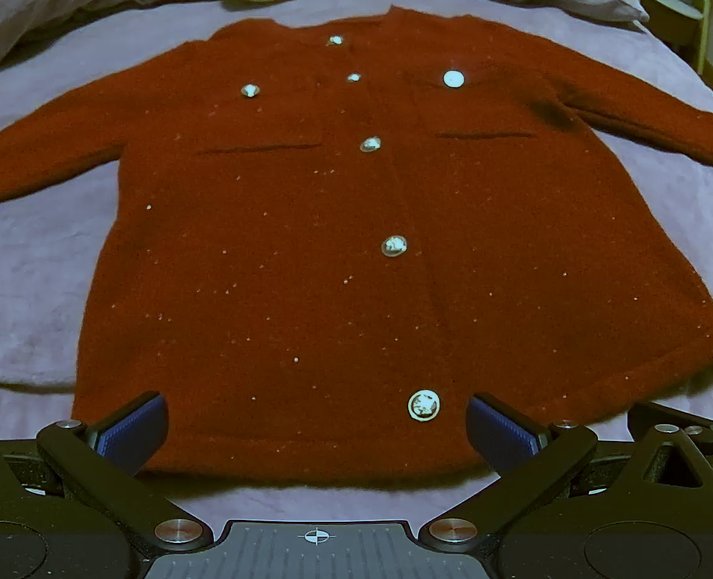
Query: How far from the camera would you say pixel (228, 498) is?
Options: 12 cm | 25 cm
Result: 25 cm
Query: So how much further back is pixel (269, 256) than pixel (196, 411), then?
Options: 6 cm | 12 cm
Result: 6 cm
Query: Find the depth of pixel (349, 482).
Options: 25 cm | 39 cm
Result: 25 cm
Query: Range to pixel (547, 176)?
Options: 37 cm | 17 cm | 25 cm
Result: 37 cm
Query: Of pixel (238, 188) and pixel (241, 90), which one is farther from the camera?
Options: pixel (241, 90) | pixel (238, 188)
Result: pixel (241, 90)
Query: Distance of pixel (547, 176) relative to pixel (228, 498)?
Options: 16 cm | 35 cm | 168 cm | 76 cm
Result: 35 cm
